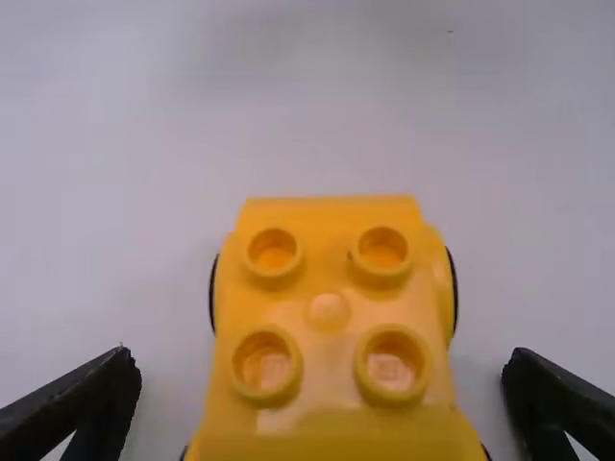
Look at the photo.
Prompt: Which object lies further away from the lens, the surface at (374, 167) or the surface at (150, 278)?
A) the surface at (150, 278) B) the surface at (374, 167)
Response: B)

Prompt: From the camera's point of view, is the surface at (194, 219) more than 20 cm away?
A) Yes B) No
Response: B)

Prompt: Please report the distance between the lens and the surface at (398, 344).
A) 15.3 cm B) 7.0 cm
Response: B)

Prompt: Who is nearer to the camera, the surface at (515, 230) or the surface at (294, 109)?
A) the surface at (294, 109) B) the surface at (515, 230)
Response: B)

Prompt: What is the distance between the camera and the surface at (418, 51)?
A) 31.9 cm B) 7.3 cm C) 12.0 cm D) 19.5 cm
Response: D)

